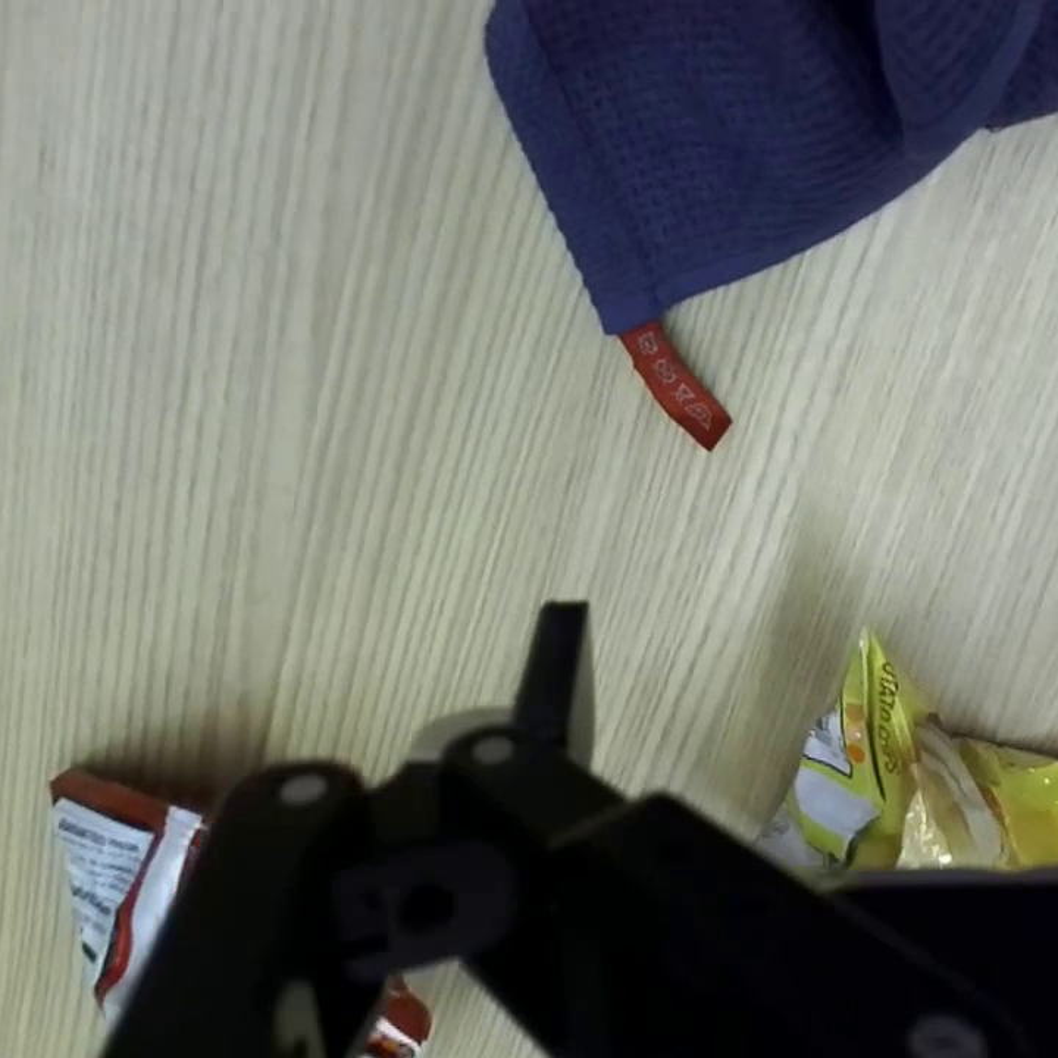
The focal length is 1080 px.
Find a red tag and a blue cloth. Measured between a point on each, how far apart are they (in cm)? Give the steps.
Red tag: at (700, 413), depth ~ 30.6 cm
Blue cloth: at (725, 119), depth ~ 27.7 cm
Offset in the image plane ~ 7.3 cm
Depth offset = 30.6 - 27.7 = 2.9 cm
Total distance = sqrt(offset in the image plane**2 + depth offset**2) = sqrt(7.3**2 + 2.9**2) = 7.9 cm
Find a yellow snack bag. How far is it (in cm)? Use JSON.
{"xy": [908, 795], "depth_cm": 28.0}
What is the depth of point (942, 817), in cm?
28.0
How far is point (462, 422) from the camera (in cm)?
31.4
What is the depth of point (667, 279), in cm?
29.3
